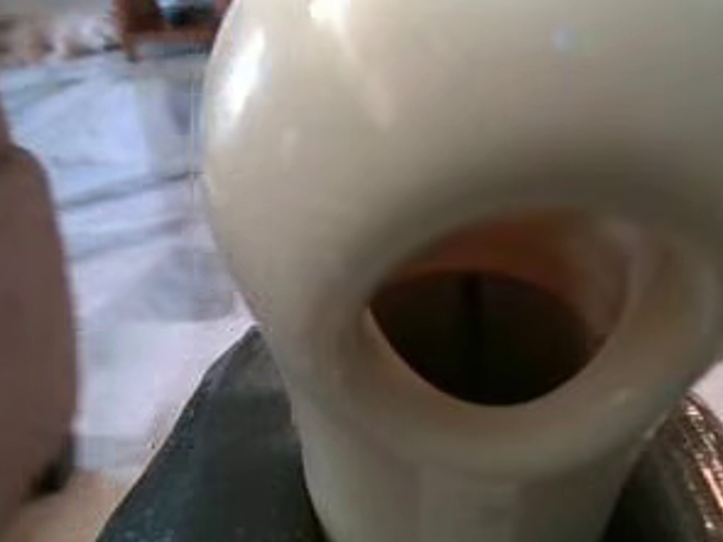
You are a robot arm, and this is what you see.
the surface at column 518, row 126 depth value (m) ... 0.061
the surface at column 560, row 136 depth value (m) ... 0.061
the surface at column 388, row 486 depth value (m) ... 0.060
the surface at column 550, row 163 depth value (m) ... 0.063
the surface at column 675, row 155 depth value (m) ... 0.063
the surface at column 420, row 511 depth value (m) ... 0.061
